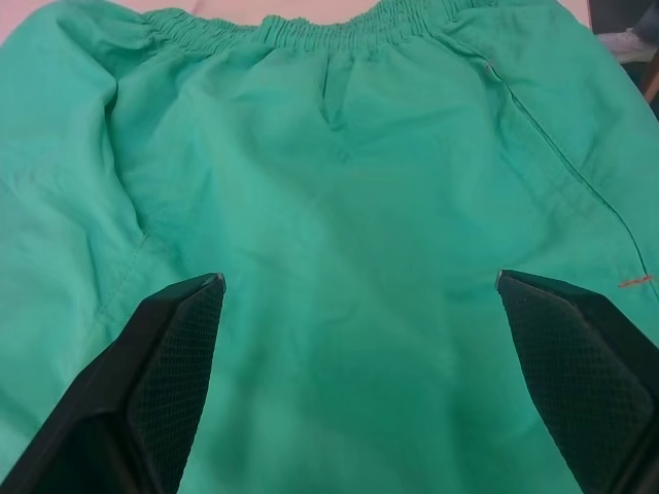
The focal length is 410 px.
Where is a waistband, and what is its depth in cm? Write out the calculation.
Pixel: (392, 21)
Endpoints: (159, 33), (446, 21)
Size in the image = sqrt((446 - 159)^2 + (33 - 21)^2) = 287 px
True size ≈ 17.8 cm
Depth = focal length * true size / size in the image = 410 * 17.8 / 287 = 25.4 cm
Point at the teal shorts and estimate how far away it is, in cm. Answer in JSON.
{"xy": [360, 167], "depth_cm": 19.2}
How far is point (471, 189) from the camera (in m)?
0.179
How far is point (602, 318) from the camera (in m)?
0.070
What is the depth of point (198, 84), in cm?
21.5
